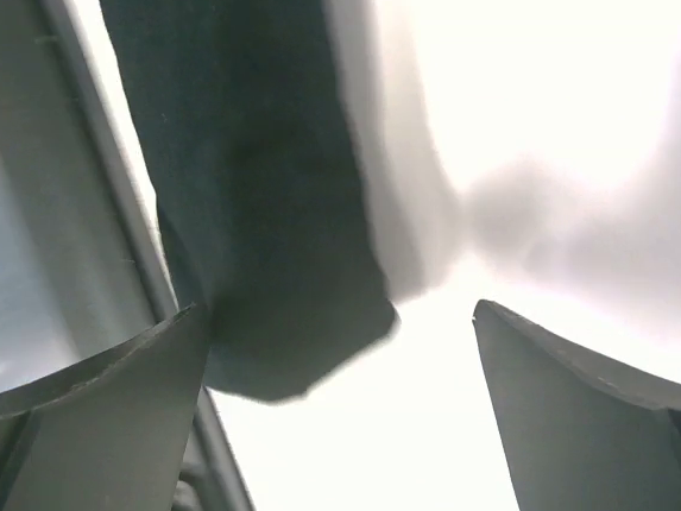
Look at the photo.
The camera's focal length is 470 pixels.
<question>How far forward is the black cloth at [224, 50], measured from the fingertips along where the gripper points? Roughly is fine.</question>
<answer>Approx. 3 in.</answer>
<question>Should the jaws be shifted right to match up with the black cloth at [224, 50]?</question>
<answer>No.</answer>
